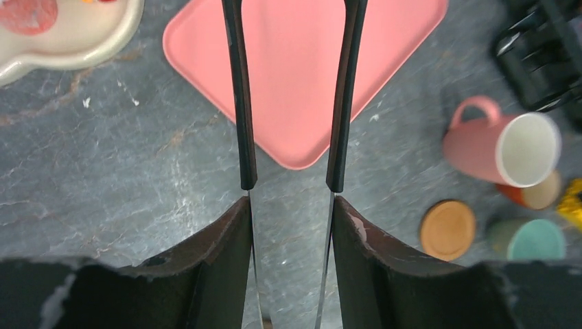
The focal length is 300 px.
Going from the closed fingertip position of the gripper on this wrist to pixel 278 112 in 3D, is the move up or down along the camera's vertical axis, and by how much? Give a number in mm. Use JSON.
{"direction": "up", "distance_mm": 82}

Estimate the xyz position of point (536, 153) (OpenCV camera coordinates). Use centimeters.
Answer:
(27.9, -1.3, 34.1)

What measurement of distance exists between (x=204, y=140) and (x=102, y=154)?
0.354 ft

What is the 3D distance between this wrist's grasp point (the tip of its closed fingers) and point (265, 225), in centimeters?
23.0

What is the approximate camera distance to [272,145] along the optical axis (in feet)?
1.172

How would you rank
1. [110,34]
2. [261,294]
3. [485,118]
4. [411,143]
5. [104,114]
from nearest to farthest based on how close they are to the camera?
[110,34], [104,114], [485,118], [261,294], [411,143]

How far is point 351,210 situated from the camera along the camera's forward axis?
0.122m

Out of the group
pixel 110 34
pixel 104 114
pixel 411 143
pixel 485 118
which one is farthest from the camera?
pixel 411 143

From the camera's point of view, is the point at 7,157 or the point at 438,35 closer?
the point at 7,157

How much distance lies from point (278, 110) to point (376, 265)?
0.303m

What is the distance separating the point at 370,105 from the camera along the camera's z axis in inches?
15.08

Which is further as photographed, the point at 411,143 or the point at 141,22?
the point at 411,143

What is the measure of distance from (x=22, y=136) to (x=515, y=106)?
2.043ft

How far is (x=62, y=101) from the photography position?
1.001ft

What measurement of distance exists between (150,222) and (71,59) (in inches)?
7.28

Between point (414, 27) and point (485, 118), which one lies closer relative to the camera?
point (485, 118)

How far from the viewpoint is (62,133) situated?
1.012 ft

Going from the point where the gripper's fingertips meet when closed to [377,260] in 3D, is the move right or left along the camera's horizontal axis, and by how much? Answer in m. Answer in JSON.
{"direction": "right", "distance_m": 0.022}

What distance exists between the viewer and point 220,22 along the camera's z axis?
1.079ft

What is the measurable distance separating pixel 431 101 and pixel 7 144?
0.493 meters

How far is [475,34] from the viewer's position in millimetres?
407

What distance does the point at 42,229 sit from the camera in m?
0.314

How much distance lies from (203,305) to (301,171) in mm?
308

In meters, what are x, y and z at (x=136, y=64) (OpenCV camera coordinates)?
(-0.171, -0.109, 0.317)

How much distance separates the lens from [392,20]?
373mm

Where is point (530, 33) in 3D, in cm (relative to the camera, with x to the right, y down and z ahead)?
(32.5, -18.2, 40.7)

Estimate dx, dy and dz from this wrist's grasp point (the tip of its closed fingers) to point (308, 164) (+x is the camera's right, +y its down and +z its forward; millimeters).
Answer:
(17, -19, 210)
